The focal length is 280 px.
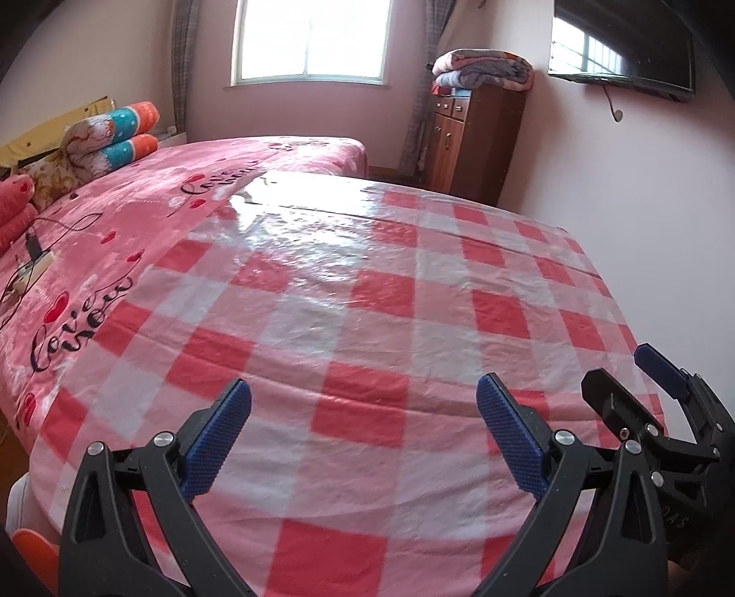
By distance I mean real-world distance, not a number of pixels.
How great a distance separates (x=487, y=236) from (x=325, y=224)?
222 millimetres

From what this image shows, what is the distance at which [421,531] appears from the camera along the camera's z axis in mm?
113

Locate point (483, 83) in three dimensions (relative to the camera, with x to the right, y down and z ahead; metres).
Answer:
(0.587, -1.057, 0.984)

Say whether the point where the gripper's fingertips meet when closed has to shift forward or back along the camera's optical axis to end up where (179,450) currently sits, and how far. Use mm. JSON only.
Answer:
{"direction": "back", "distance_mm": 70}

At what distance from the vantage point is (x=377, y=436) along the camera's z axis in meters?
0.157

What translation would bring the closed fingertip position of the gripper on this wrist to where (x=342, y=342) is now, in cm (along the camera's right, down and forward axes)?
(-1.5, -0.3, 7.6)

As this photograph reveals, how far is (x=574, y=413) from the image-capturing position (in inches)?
6.60

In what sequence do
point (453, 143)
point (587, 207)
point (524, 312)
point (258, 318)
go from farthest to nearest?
point (453, 143), point (587, 207), point (524, 312), point (258, 318)

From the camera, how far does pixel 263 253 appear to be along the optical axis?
28.0 centimetres

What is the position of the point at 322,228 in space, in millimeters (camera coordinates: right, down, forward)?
(-49, -84, 326)

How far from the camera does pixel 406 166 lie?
2315 mm

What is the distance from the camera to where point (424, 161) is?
212.9cm

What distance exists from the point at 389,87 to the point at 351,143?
1.188 metres

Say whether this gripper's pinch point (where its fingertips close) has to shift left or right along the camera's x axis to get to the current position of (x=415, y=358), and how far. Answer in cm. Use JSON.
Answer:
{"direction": "right", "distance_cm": 3.8}

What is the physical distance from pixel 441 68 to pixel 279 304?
1.711 meters

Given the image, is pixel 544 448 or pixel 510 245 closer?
pixel 544 448

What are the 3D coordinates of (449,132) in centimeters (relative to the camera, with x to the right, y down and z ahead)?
(51.9, -101.3, 143.0)

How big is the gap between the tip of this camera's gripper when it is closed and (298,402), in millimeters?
63

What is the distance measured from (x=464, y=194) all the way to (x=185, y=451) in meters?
1.635

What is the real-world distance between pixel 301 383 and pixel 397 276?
14.3cm

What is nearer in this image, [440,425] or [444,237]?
[440,425]

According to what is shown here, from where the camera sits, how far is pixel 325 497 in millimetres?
125

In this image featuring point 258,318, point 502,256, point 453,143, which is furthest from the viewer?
point 453,143

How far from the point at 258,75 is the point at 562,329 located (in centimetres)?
299.9

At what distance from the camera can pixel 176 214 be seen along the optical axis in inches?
22.00

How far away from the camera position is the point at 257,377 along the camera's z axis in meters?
0.177

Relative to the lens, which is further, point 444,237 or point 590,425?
point 444,237
